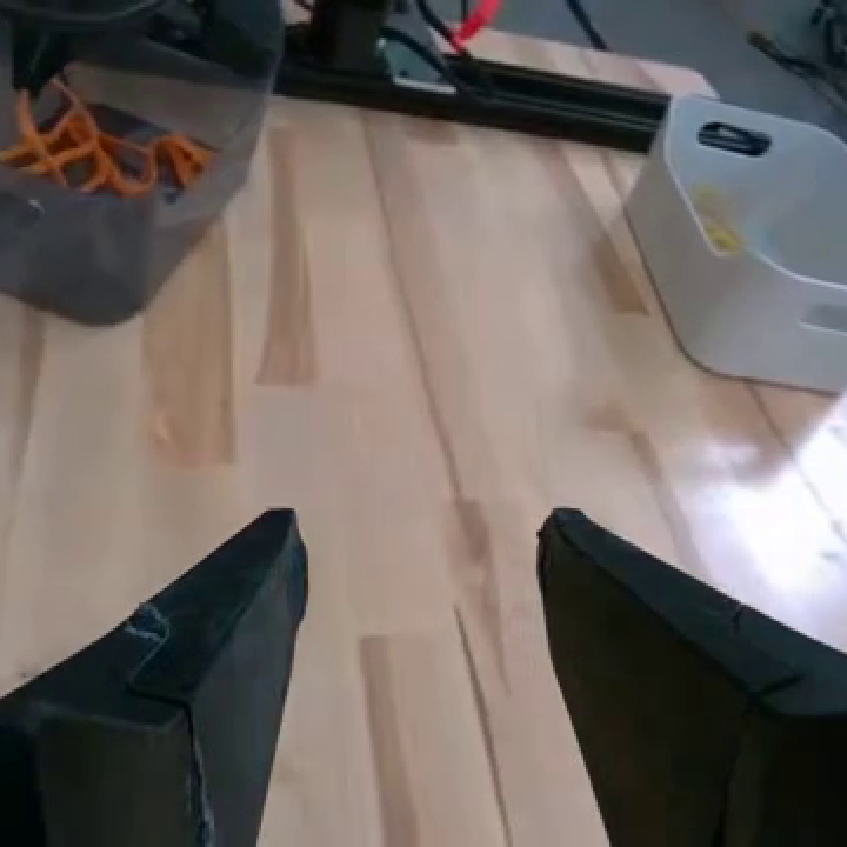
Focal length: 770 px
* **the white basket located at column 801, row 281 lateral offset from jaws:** right 8.6 inches
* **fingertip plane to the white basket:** 11.9 inches
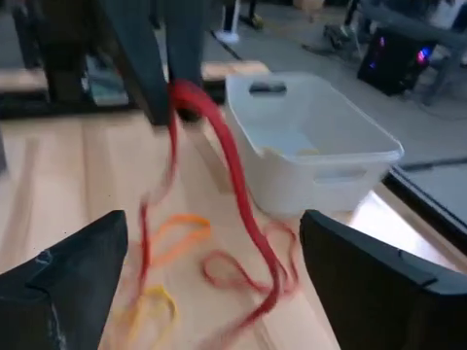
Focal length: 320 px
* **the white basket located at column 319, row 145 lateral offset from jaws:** right 6.6 inches
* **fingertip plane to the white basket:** 12.6 inches
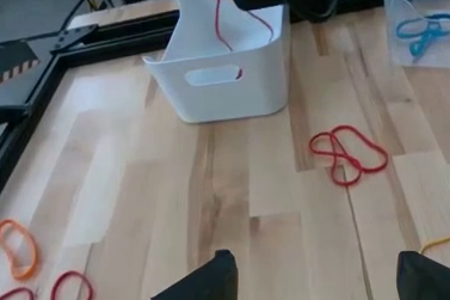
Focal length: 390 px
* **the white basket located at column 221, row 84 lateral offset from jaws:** left 2.9 inches
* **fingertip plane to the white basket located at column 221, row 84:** 11.7 inches
